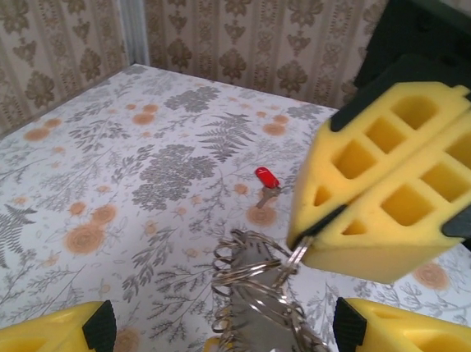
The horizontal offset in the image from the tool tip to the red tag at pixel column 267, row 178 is seven centimetres to the right.
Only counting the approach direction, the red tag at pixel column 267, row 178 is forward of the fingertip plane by thirty-six centimetres.
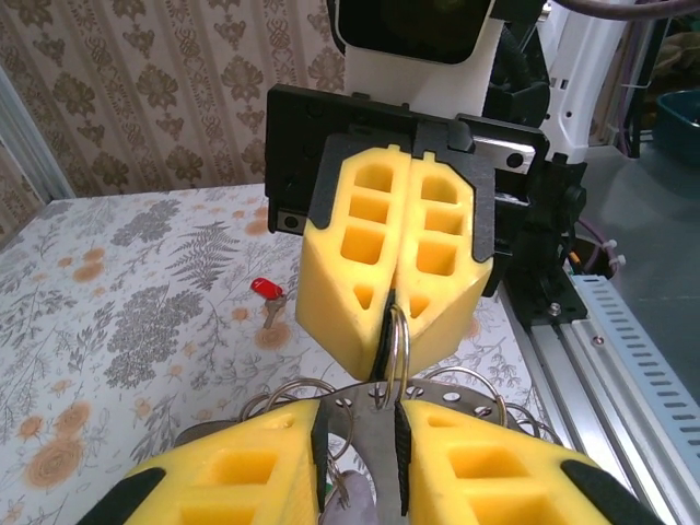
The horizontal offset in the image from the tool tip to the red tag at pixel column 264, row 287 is eleven centimetres to the left.
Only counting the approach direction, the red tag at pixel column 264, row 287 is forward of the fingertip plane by thirty-nine centimetres.
